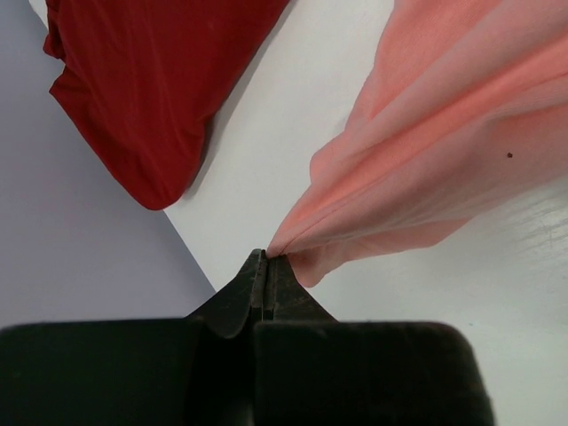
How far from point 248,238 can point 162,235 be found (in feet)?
0.538

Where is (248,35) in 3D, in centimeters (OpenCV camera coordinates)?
(-2.1, -10.0, 18.9)

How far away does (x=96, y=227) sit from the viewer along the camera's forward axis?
385mm

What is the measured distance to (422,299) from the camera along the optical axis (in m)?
0.203

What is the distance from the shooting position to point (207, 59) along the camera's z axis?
0.201 metres

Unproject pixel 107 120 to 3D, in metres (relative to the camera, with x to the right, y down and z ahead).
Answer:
(-0.175, -0.096, 0.338)

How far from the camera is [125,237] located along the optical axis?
397 millimetres

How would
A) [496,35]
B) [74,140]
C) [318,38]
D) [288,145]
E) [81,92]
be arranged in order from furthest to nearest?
[74,140], [81,92], [288,145], [318,38], [496,35]

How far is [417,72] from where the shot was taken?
14.6 centimetres

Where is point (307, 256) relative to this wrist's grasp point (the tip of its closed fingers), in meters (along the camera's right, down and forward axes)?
(0.015, 0.001, 0.007)

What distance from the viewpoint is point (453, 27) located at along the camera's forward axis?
0.438 ft

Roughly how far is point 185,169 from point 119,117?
99 millimetres

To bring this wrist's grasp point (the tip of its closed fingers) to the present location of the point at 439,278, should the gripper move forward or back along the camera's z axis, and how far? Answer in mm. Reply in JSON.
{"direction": "forward", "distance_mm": 40}

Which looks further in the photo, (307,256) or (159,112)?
(159,112)

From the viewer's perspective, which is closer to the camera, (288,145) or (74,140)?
(288,145)

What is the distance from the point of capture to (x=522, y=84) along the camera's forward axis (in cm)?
12.4

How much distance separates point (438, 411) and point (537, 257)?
157 mm

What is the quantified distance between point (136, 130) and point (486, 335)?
302 mm

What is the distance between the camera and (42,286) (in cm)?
33.9

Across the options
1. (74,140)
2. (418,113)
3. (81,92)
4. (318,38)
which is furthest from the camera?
(74,140)

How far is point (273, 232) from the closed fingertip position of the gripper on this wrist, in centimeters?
12.5

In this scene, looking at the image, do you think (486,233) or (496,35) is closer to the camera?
(496,35)

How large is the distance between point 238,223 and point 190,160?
0.068 metres

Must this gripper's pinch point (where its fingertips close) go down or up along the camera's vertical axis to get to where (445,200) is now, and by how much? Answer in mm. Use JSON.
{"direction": "up", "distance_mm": 24}

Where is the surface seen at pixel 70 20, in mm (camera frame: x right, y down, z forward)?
(-192, -175, 305)

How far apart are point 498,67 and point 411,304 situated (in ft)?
0.449

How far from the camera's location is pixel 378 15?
0.513 ft
